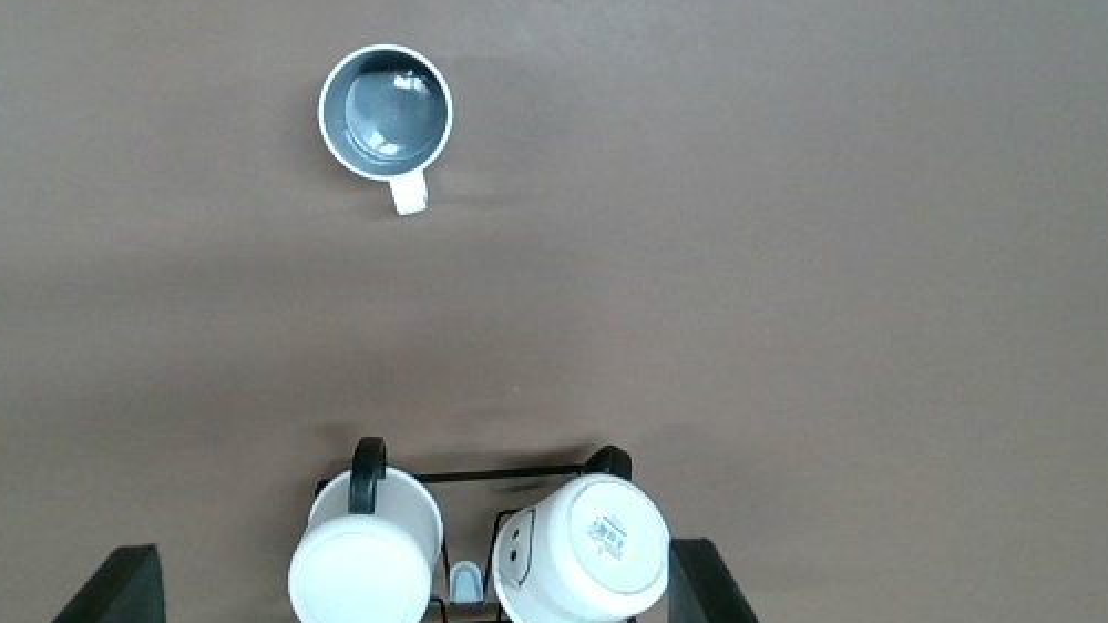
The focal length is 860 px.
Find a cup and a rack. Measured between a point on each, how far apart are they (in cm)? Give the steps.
Cup: at (386, 103), depth ≈ 60.5 cm
Rack: at (459, 613), depth ≈ 64.8 cm
Gap across the image ≈ 38.2 cm
Depth gap = 64.8 - 60.5 = 4.3 cm
Distance = √(gap across the image² + depth gap²) = √(38.2² + 4.3²) = 38.4 cm
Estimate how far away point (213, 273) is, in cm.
63.7
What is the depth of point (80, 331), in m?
0.644
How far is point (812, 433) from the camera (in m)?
0.659
